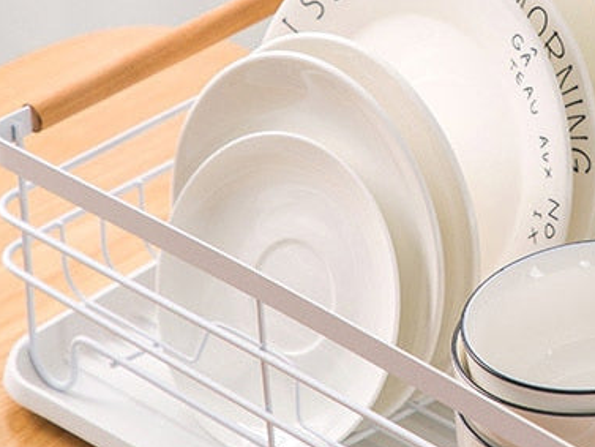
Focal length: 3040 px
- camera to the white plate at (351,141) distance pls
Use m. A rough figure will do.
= 1.2
